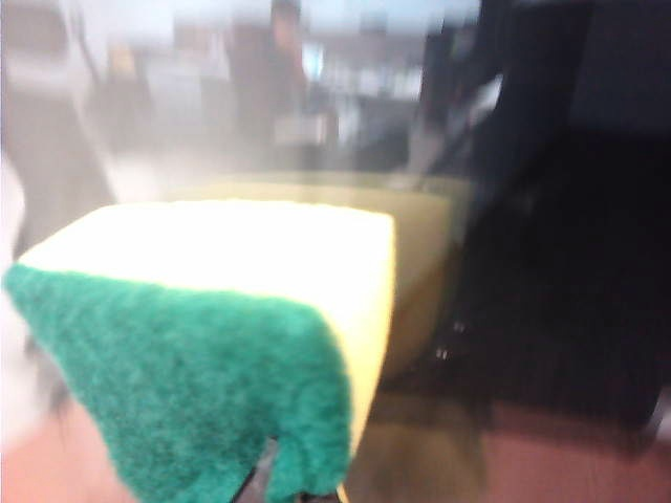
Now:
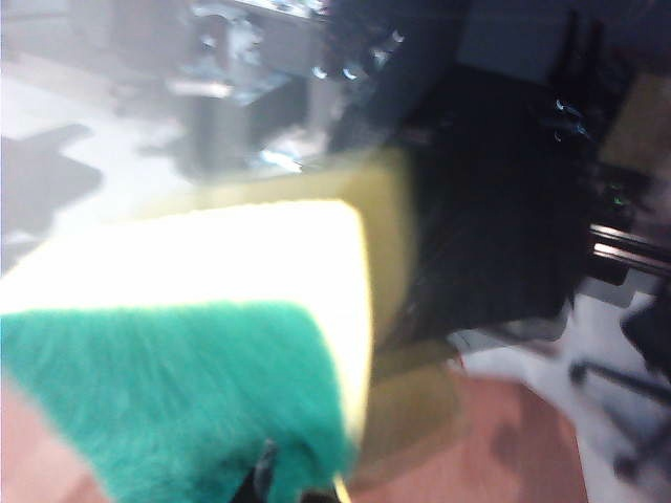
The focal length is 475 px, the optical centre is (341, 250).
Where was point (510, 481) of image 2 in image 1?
out of view
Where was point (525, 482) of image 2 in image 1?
out of view
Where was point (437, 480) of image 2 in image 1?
out of view
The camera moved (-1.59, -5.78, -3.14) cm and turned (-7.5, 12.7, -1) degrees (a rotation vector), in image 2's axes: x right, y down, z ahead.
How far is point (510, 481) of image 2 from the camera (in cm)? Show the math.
Match in image 1: out of view, so can't triangulate
Estimated depth: about 58.0 cm
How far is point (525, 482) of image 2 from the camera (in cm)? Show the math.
Match in image 1: out of view, so can't triangulate
Estimated depth: about 58.2 cm
